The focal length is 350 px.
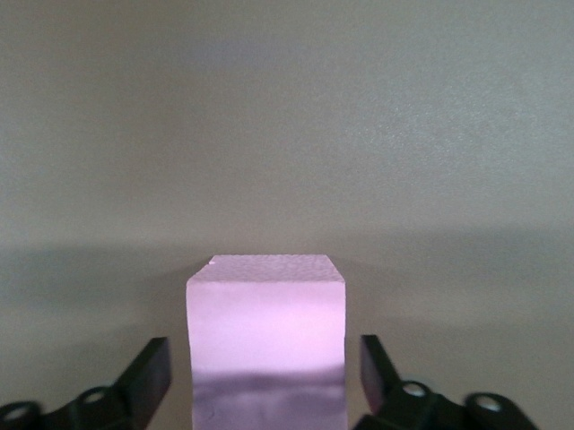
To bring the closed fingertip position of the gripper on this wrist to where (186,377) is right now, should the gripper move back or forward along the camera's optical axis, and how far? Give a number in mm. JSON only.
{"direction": "forward", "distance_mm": 24}

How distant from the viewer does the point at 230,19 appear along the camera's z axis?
7.02 inches

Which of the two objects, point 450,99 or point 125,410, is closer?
point 125,410

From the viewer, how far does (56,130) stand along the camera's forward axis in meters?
0.18

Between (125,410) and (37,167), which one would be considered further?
(37,167)

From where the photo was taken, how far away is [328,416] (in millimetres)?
131

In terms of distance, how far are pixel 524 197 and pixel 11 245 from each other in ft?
0.91

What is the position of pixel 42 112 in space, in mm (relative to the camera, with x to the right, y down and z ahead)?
(-128, -54, 178)

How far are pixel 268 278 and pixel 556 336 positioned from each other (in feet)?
0.58

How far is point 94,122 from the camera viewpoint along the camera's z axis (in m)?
0.18

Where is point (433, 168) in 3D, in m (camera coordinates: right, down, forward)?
(0.077, -0.026, 0.186)

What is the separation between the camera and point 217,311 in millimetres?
121

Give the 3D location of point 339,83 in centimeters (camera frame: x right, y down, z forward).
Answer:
(2.6, -7.0, 18.2)

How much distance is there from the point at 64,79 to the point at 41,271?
10.2cm

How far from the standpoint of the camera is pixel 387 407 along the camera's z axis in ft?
0.32

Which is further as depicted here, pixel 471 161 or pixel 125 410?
pixel 471 161

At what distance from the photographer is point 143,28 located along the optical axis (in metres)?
0.18

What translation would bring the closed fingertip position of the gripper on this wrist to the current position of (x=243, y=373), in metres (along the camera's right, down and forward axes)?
(-0.006, -0.002, -0.037)

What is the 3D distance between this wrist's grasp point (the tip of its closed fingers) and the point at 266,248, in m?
0.05

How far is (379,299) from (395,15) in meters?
0.15

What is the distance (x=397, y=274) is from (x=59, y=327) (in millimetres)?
185

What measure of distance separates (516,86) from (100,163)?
0.22 metres

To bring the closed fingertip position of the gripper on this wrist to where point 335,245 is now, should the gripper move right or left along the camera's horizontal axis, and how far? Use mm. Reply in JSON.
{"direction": "right", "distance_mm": 36}

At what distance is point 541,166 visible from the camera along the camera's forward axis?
18.7 centimetres

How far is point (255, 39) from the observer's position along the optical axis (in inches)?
7.07
